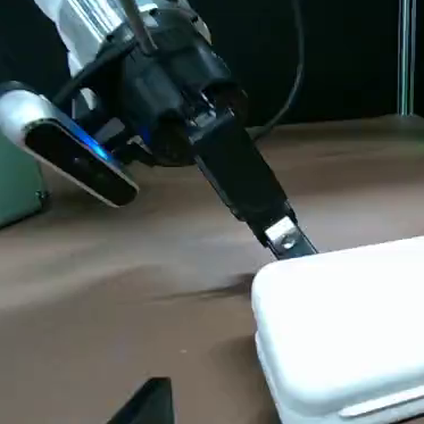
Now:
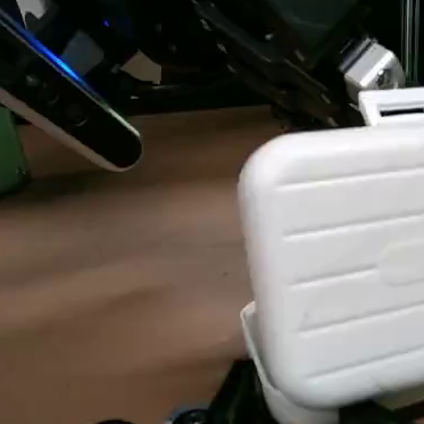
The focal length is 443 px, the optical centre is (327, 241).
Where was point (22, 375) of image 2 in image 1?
[64, 385]
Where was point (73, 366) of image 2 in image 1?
[108, 378]
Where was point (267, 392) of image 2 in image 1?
[281, 399]
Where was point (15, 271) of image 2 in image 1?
[45, 291]
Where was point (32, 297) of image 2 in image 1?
[64, 315]
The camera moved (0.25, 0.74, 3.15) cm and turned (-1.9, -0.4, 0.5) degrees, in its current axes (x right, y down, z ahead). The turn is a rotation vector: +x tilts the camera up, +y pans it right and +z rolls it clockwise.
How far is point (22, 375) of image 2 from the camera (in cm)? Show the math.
In image 1: (64, 385)
Lens distortion: small
Corrected for the turn = (64, 385) rotated by (1.9, 0.4, -0.5) degrees = (72, 371)
Shift in x = 72 − 22 = 50 px
Pixels from centre = 72 − 327 = -255 px
Depth = (focal length × move right − pixels from centre × move ahead) ÷ shift = (443 × 0.25 − (-255) × 3.15) ÷ 50 = (110.75 − (-803.25)) ÷ 50 = 914 ÷ 50 = 18.3 cm
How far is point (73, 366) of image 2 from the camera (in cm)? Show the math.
In image 1: (108, 378)
Lens distortion: small
Corrected for the turn = (108, 378) rotated by (1.9, 0.4, -0.5) degrees = (115, 363)
Shift in x = 115 − 73 = 42 px
Pixels from centre = 115 − 327 = -212 px
Depth = (focal length × move right − pixels from centre × move ahead) ÷ shift = (443 × 0.25 − (-212) × 3.15) ÷ 42 = (110.75 − (-667.8)) ÷ 42 = 778.55 ÷ 42 = 18.5 cm
